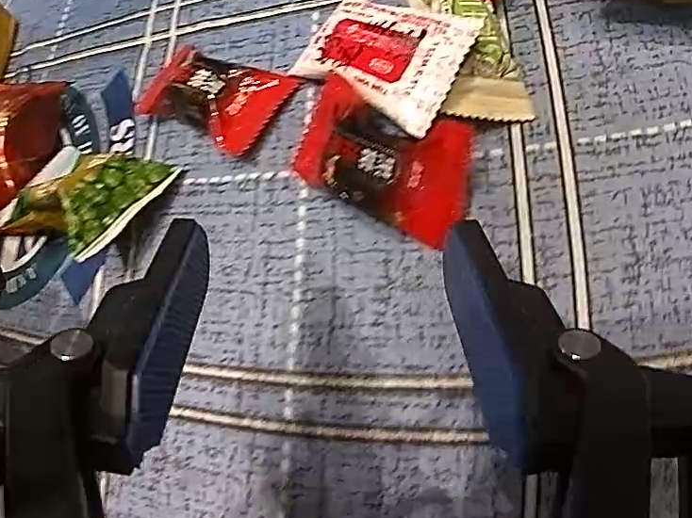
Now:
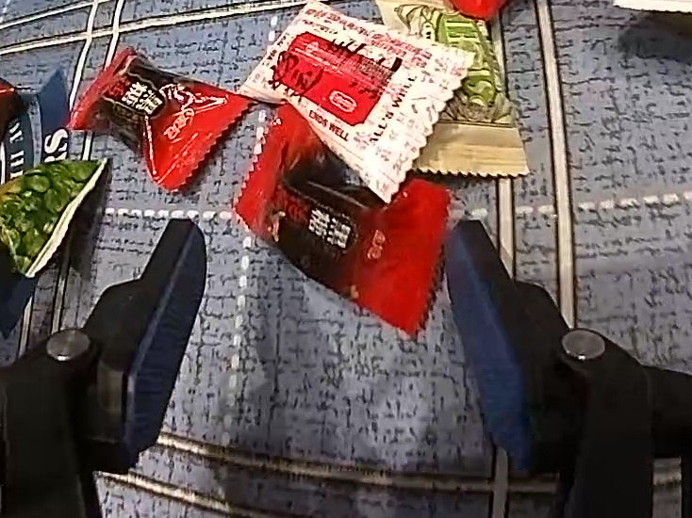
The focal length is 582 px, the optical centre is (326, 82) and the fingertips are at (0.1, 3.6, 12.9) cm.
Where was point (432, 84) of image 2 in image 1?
[452, 45]
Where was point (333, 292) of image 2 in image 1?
[380, 223]
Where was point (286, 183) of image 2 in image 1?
[339, 131]
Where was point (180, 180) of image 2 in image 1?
[242, 147]
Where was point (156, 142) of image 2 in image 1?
[221, 117]
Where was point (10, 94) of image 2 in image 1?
[74, 95]
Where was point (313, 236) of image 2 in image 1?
[363, 173]
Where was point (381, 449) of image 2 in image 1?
[428, 355]
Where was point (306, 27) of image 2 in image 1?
[346, 15]
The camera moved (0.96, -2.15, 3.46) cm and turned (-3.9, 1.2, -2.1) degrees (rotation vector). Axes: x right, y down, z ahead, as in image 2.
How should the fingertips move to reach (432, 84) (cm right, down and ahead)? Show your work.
In image 1: (452, 45)
Lens distortion: small
With the camera's turn undone = (452, 45) rotated by (3.9, -1.2, 2.1) degrees = (442, 10)
Disparity in y = 10 - 84 = -74 px
Pixels from centre = 10 - 82 = -72 px
Depth = (focal length × move down - pixels from centre × move ahead) / disparity = (582 × (-2.15) - (-72) × 3.46) / (-74) = (-1251.3 - (-249.12)) / (-74) = -1002.18 / (-74) = 13.5 cm
Right of the camera = (x - centre x) × depth / focal length = (432 - 326) × 13.5 / 582 = 2.5 cm
Down from the camera = (y - centre y) × depth / focal length = (84 - 82) × 13.5 / 582 = 0.0 cm
From the fingertips = (right, down, depth) - fingertips = (2.5, 0.0, 13.5) - (0.1, 3.6, 12.9) = (2.4, -3.6, 0.6) cm
If I closed now, would that point be between the fingertips? no
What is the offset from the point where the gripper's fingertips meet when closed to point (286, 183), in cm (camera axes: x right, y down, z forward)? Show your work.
In image 1: (339, 131)
Lens distortion: small
With the camera's turn undone = (339, 131) rotated by (3.9, -1.2, 2.1) degrees = (326, 91)
Disparity in y = 91 - 183 = -92 px
Pixels from centre = 91 - 82 = 9 px
Depth = (focal length × move down - pixels from centre × move ahead) / disparity = (582 × (-2.15) - 9 × 3.46) / (-92) = (-1251.3 - 31.14) / (-92) = -1282.44 / (-92) = 13.9 cm
Right of the camera = (x - centre x) × depth / focal length = (286 - 326) × 13.9 / 582 = -1.0 cm
Down from the camera = (y - centre y) × depth / focal length = (183 - 82) × 13.9 / 582 = 2.4 cm
From the fingertips = (right, down, depth) - fingertips = (-1.0, 2.4, 13.9) - (0.1, 3.6, 12.9) = (-1.1, -1.2, 1.0) cm
If I closed now, would that point be between the fingertips? maybe
